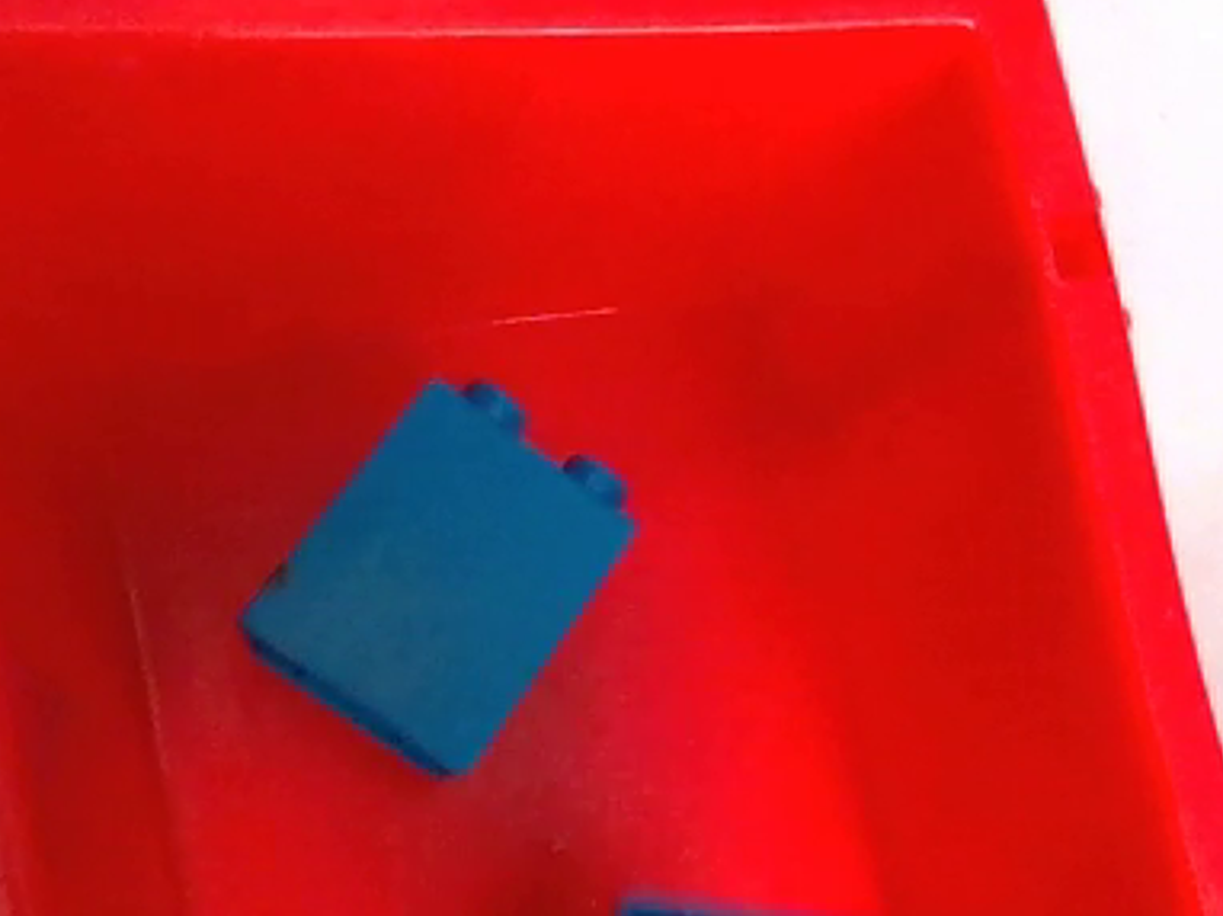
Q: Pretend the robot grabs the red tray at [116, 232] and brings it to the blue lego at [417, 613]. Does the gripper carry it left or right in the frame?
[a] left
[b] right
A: b
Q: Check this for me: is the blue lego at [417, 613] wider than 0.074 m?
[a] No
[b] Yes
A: a
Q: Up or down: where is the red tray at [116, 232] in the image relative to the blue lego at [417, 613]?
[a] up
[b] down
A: a
